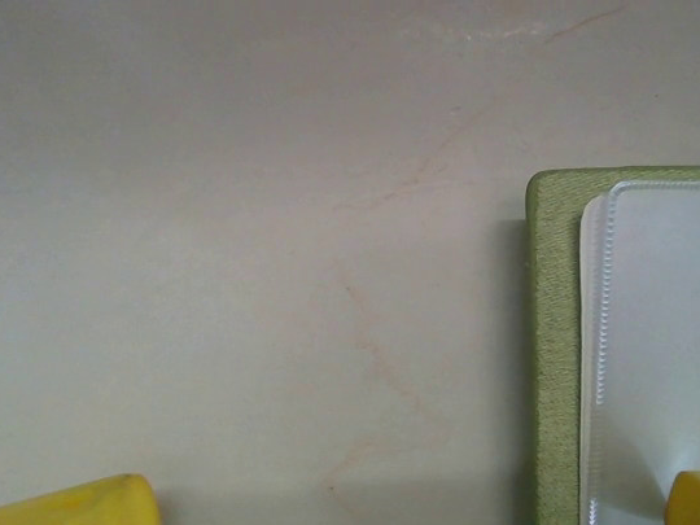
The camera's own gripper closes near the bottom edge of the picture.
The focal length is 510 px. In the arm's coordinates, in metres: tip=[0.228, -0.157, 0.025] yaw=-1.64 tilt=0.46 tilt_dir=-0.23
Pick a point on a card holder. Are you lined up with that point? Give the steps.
Card holder: at (550, 389)
Spot straight below the gripper: (405, 478)
Error right in the image ≈ 0.027 m
Error up in the image ≈ 0.020 m
Image right, in the arm's axes = (cos(yaw), sin(yaw)) = (cos(-1.64), sin(-1.64)) = (-0.069, -0.998)
Image up, in the arm's axes = (-sin(yaw), cos(yaw)) = (0.998, -0.069)
Move = error right × image right + error up × image up = 0.027 × (-0.069, -0.998) + 0.020 × (0.998, -0.069) = (0.018, -0.028) m
Goal = tip + move = (0.228, -0.157) + (0.018, -0.028) = (0.246, -0.185) m
Length of the move = √(0.018² + (-0.028)²) = 0.033 m
Lined up (within 0.02 m)? 0.033 ≥ 0.02, so no
